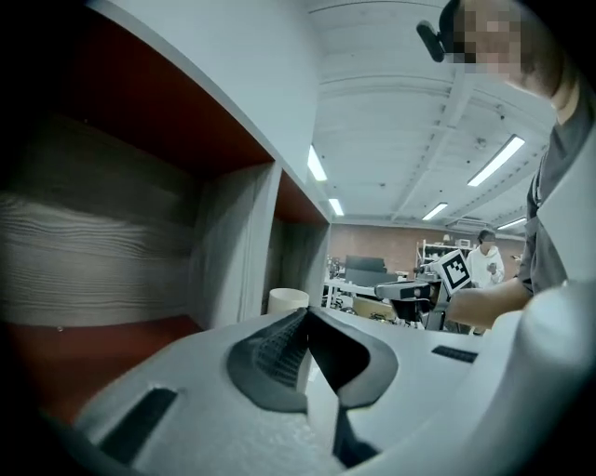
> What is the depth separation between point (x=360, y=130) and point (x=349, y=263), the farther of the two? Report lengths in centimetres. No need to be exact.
61
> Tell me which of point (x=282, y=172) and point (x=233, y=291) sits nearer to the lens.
point (x=233, y=291)
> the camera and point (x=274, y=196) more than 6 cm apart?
yes
